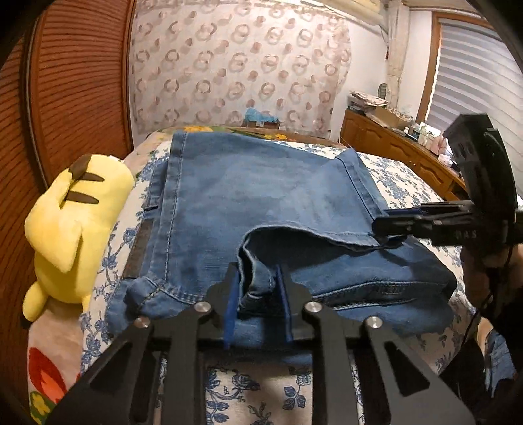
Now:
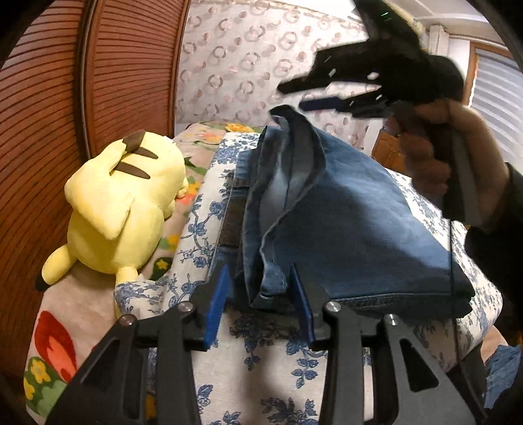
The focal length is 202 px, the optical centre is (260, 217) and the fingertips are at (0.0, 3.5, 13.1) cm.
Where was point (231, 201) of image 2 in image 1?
[141, 225]
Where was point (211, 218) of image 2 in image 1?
[123, 247]
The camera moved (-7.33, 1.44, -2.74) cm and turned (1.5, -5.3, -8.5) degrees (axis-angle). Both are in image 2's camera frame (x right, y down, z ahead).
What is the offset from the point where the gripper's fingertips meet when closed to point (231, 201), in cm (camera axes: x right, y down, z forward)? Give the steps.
Same point in image 1: (141, 225)
Lens distortion: too large to triangulate
Estimated depth ~ 21.8 cm
Right of the camera = (x - centre x) * depth / focal length = (231 - 260) * 21.8 / 202 = -3.1 cm
Down from the camera = (y - centre y) * depth / focal length = (201 - 217) * 21.8 / 202 = -1.7 cm
Offset = (right, down, depth) - fingertips = (-3.1, -1.7, 21.8) - (0.0, 3.5, 13.1) = (-3.1, -5.2, 8.7) cm
Between the fingers? no
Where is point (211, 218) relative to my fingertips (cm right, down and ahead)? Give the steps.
Same point in image 1: (123, 247)
Lens distortion: too large to triangulate
Estimated depth ~ 20.4 cm
Right of the camera = (x - centre x) * depth / focal length = (211 - 260) * 20.4 / 202 = -4.9 cm
Down from the camera = (y - centre y) * depth / focal length = (218 - 217) * 20.4 / 202 = 0.1 cm
Offset = (right, down, depth) - fingertips = (-4.9, 0.1, 20.4) - (0.0, 3.5, 13.1) = (-4.9, -3.4, 7.3) cm
Between the fingers? no
